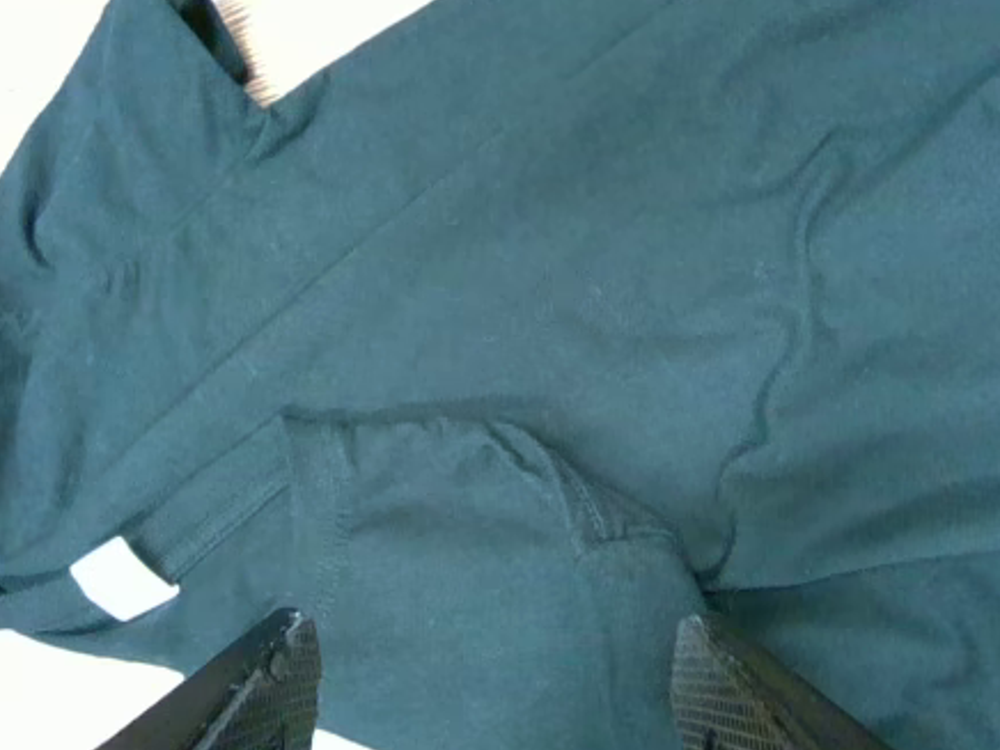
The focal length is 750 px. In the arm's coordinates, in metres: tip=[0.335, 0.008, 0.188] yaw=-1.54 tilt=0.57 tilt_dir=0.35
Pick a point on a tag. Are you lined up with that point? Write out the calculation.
Tag: pixel (125, 588)
Spot straight below the gripper: (593, 527)
Gap right in the picture ≈ -0.200 m
Gap up in the picture ≈ -0.032 m
Picture right, in the arm's axes = (cos(yaw), sin(yaw)) = (cos(-1.54), sin(-1.54)) = (0.031, -1.000)
Picture up, in the arm's axes = (-sin(yaw), cos(yaw)) = (1.000, 0.031)
Move = gap right × picture right + gap up × picture up = -0.200 × (0.031, -1.000) + (-0.032) × (1.000, 0.031) = (-0.038, 0.199) m
New position = tip + move = (0.335, 0.008) + (-0.038, 0.199) = (0.297, 0.207) m
Length of the move = √((-0.038)² + 0.199²) = 0.203 m
Lined up (within 0.02 m)? 0.203 ≥ 0.02, so no
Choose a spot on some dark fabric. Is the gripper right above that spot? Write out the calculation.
Dark fabric: pixel (753, 239)
Spot straight below the gripper: (593, 527)
Gap right in the picture ≈ 0.061 m
Gap up in the picture ≈ 0.111 m
Picture right, in the arm's axes = (cos(yaw), sin(yaw)) = (cos(-1.54), sin(-1.54)) = (0.031, -1.000)
Picture up, in the arm's axes = (-sin(yaw), cos(yaw)) = (1.000, 0.031)
Move = gap right × picture right + gap up × picture up = 0.061 × (0.031, -1.000) + 0.111 × (1.000, 0.031) = (0.113, -0.058) m
New position = tip + move = (0.335, 0.008) + (0.113, -0.058) = (0.448, -0.050) m
Length of the move = √(0.113² + (-0.058)²) = 0.127 m
Lined up (within 0.02 m)? 0.127 ≥ 0.02, so no
